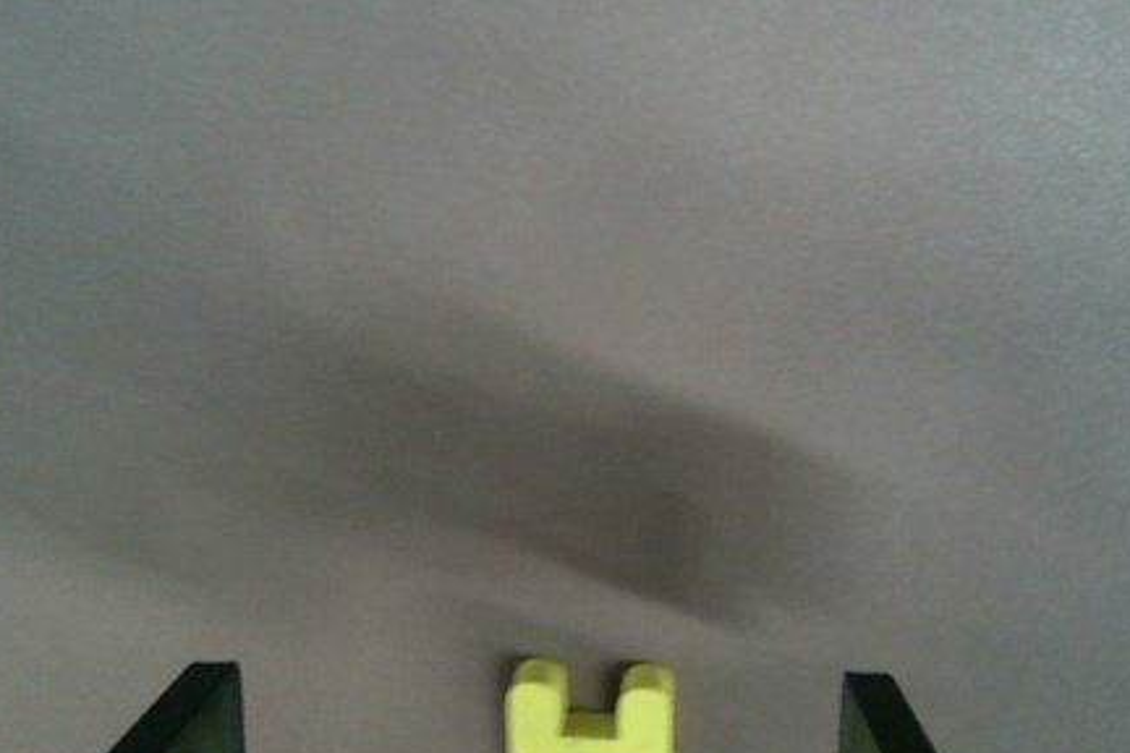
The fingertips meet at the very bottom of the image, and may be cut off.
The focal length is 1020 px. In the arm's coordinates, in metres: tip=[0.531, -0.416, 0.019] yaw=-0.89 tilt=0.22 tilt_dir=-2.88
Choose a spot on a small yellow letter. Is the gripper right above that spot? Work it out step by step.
Small yellow letter: pixel (555, 743)
Going straight down, the gripper lands at: (562, 640)
Offset right in the image ≈ -0.001 m
Offset up in the image ≈ -0.017 m
Image right, in the arm's axes = (cos(yaw), sin(yaw)) = (cos(-0.89), sin(-0.89)) = (0.629, -0.777)
Image up, in the arm's axes = (-sin(yaw), cos(yaw)) = (0.777, 0.629)
Move = offset right × image right + offset up × image up = -0.001 × (0.629, -0.777) + (-0.017) × (0.777, 0.629) = (-0.014, -0.010) m
New position = tip + move = (0.531, -0.416) + (-0.014, -0.010) = (0.517, -0.426) m
Distance to move = √((-0.014)² + (-0.010)²) = 0.017 m
Lined up (within 0.02 m)? 0.017 < 0.02, so yes
